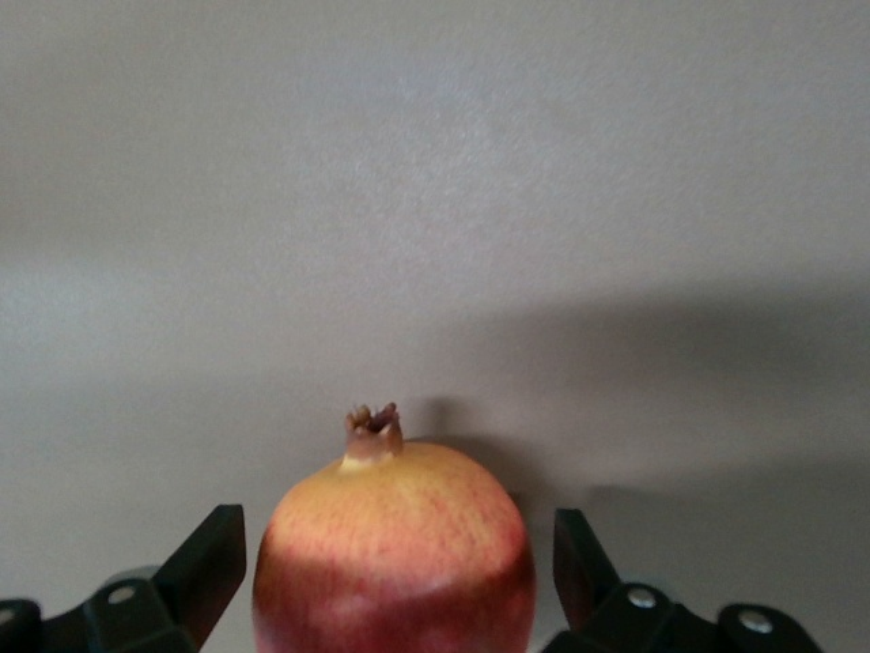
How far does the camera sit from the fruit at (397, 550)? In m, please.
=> 0.120m
